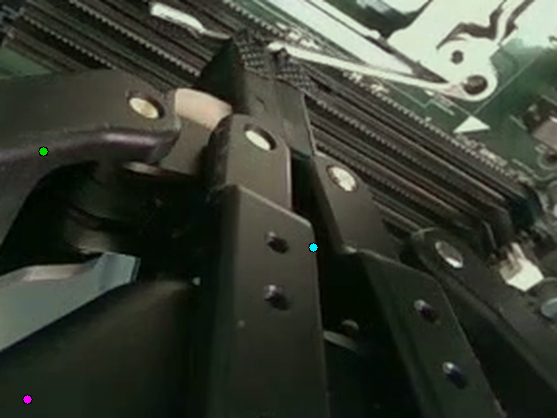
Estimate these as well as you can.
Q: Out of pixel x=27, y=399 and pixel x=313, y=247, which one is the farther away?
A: pixel x=313, y=247
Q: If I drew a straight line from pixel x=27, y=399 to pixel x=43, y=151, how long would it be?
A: roughly 0.035 metres
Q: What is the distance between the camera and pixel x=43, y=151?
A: roughly 0.091 metres
